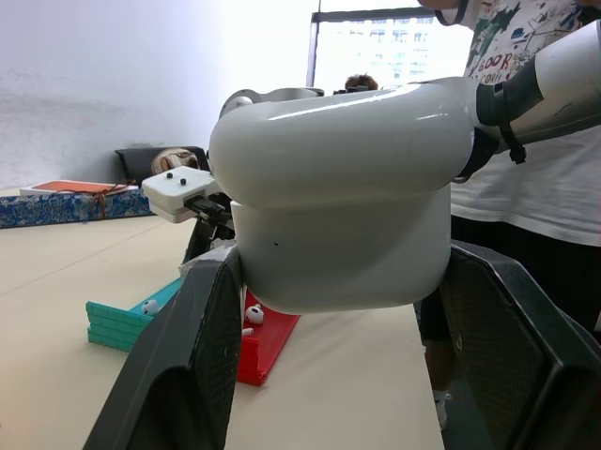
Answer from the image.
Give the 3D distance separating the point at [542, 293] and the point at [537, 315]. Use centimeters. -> 0.6
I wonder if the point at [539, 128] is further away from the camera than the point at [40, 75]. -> no
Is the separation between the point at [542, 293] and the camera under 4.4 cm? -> no
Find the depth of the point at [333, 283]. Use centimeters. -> 8.7
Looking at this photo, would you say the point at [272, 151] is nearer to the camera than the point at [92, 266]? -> yes
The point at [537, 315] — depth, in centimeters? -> 6.2
